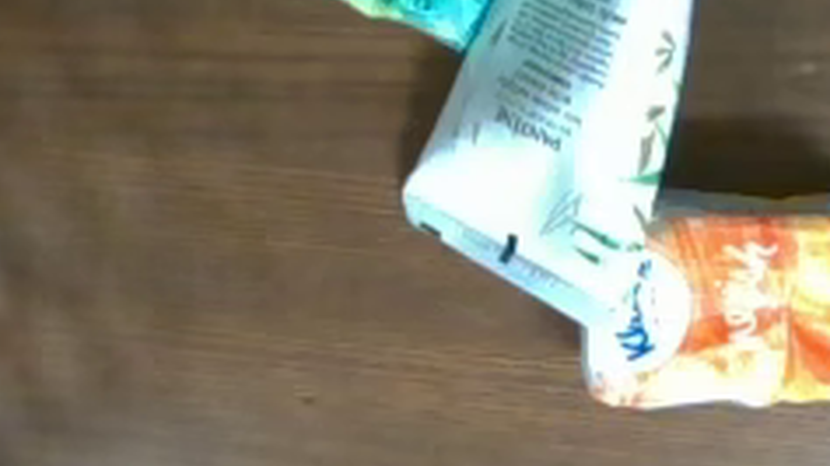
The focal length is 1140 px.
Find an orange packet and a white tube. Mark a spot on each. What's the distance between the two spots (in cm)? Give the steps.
Orange packet: pixel (751, 324), depth ≈ 29.2 cm
White tube: pixel (534, 183), depth ≈ 28.0 cm
Gap across the image ≈ 6.6 cm
Depth gap = 29.2 − 28.0 = 1.2 cm
Straight-line distance = √(gap across the image² + depth gap²) = √(6.6² + 1.2²) = 6.7 cm
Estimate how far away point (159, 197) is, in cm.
32.3
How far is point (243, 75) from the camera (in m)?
0.315
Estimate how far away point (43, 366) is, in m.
0.335
